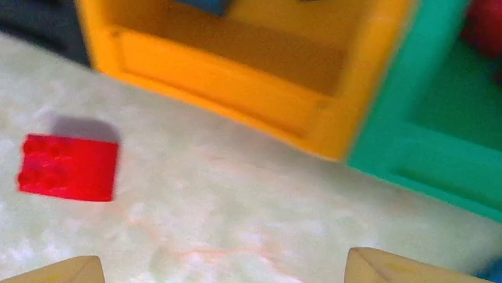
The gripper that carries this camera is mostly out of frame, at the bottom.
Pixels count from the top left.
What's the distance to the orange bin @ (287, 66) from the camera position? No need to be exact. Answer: About 19cm.
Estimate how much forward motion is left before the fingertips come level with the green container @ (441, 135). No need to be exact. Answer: About 4cm.
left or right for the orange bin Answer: Right.
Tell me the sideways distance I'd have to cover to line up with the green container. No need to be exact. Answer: Right by 7cm.
